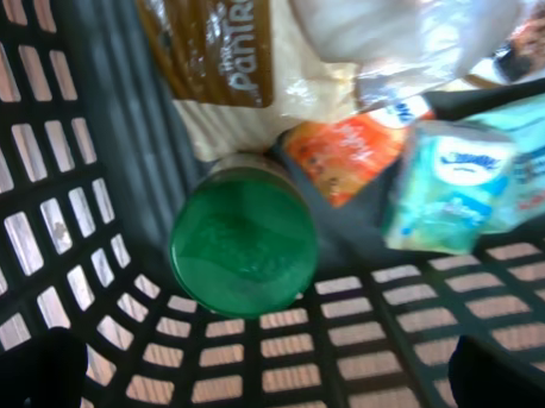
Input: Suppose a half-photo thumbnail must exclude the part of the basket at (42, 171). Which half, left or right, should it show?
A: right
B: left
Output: A
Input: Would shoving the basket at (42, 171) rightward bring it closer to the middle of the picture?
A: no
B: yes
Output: B
